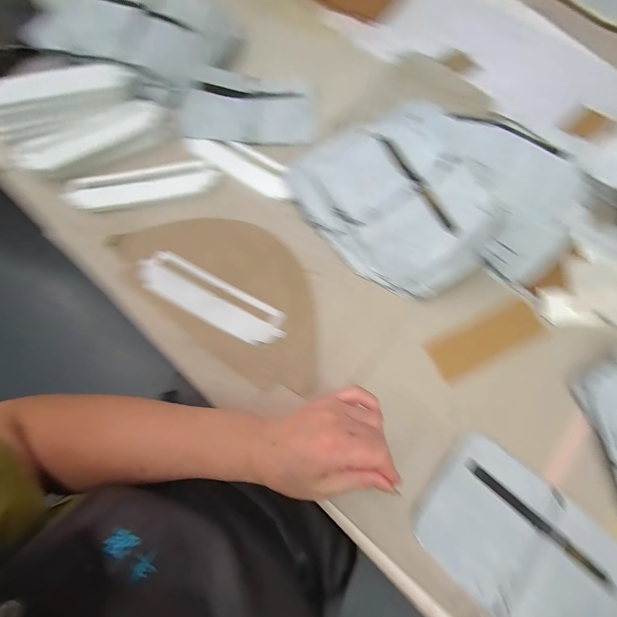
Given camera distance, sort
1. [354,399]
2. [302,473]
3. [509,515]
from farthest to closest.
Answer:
[509,515]
[354,399]
[302,473]

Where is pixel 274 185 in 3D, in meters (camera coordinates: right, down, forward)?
(-0.046, -0.166, 0.404)

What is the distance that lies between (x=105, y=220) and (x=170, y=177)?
0.106 metres

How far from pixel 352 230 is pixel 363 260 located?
41 millimetres

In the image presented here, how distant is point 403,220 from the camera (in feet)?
1.175

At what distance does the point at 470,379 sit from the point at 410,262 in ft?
0.493

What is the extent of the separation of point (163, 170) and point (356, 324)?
33.5 cm

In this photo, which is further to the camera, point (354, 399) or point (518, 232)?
point (518, 232)

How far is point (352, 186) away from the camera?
0.380 m

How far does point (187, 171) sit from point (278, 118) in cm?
15.9

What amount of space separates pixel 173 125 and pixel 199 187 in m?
0.100

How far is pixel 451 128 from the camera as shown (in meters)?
0.381

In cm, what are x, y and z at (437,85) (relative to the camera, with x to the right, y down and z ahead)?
(19.2, -33.1, 44.5)

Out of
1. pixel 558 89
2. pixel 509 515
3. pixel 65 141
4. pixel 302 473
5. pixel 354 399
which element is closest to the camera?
pixel 302 473

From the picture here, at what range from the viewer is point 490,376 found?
0.341 meters

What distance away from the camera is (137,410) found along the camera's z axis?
0.918 feet

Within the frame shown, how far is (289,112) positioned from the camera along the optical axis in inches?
17.87

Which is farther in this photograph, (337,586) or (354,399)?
(337,586)

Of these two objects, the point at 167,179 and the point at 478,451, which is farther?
the point at 167,179

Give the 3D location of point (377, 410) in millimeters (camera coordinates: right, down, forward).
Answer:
(64, 93, 274)

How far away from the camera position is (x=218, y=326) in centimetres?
35.5

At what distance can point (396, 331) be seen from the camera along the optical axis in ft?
1.174

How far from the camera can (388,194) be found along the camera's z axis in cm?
36.4
